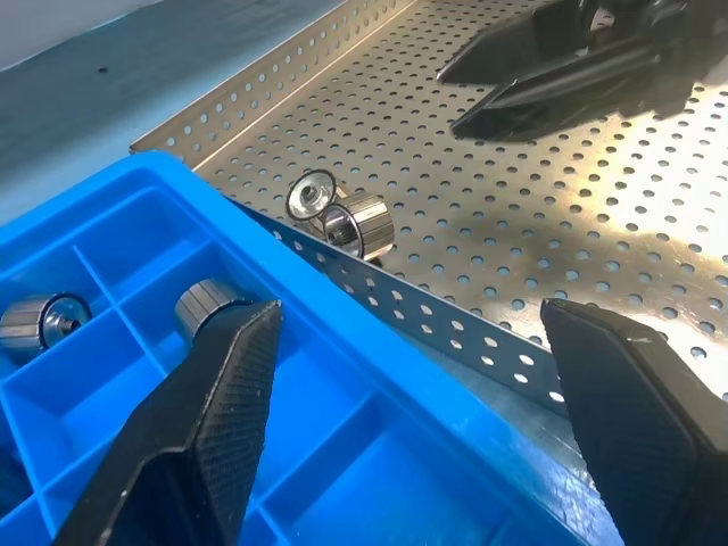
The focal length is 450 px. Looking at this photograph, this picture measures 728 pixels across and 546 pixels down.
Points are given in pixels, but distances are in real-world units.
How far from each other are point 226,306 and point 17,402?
3.50 inches

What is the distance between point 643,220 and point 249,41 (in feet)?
1.287

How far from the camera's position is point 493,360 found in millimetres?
179

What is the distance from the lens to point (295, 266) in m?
0.166

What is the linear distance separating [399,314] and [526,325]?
57 millimetres

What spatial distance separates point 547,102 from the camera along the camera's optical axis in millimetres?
165

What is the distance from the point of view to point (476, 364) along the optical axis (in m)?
0.189

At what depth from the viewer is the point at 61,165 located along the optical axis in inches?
13.74

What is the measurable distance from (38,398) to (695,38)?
291 millimetres

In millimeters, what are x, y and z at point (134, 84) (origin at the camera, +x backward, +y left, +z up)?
(-415, 215, 181)

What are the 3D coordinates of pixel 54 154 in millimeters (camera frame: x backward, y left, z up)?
(-360, 253, 100)

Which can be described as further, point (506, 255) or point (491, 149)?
point (491, 149)

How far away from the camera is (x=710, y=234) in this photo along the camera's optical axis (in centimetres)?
21.8

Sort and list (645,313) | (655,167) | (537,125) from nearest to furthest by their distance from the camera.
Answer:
(537,125), (645,313), (655,167)

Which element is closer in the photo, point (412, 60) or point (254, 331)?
point (254, 331)

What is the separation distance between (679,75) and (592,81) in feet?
0.113

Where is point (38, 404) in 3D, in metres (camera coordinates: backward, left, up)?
(-0.185, 0.137, -0.054)

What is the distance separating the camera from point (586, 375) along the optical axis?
0.276 feet

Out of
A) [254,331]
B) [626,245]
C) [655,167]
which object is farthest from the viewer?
[655,167]

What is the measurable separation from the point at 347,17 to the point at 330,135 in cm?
14.0

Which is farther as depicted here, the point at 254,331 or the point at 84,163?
the point at 84,163

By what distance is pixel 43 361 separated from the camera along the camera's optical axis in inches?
7.09

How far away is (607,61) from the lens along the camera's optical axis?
0.515 feet
